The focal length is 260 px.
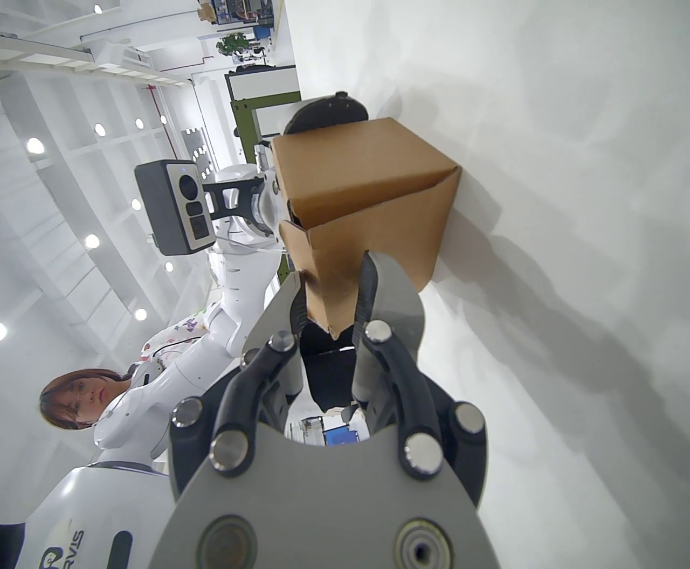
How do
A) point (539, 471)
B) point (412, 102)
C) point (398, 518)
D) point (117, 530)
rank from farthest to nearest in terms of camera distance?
point (117, 530) > point (412, 102) > point (539, 471) > point (398, 518)

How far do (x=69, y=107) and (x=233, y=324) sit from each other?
618.4 centimetres

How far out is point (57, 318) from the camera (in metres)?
3.73

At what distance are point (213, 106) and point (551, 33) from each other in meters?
7.29

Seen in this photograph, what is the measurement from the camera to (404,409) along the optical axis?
63 mm

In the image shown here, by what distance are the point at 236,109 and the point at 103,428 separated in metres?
0.83

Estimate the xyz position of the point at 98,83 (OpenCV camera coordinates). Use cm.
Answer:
(-454.5, -358.8, 440.6)

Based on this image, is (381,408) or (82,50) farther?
(82,50)

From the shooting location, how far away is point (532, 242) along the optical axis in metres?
0.09

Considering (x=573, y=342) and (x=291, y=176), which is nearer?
(x=573, y=342)

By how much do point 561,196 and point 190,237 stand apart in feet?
0.72

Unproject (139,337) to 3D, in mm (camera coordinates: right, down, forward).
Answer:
(-4074, 1332, 5081)

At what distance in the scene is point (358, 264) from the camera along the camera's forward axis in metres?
0.13

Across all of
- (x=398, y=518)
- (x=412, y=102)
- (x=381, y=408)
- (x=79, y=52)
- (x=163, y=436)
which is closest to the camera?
(x=398, y=518)

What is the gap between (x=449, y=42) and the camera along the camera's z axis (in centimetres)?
10.2

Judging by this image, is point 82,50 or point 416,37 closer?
point 416,37

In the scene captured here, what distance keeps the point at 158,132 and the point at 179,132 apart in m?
0.47

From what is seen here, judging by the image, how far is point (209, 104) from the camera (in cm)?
561.8

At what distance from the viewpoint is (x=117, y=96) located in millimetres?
4826

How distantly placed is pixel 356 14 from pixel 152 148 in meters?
7.62

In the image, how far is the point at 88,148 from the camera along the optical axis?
415.1cm

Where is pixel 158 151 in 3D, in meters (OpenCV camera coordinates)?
(-4.329, -2.912, 5.972)

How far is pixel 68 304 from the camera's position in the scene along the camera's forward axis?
12.648ft
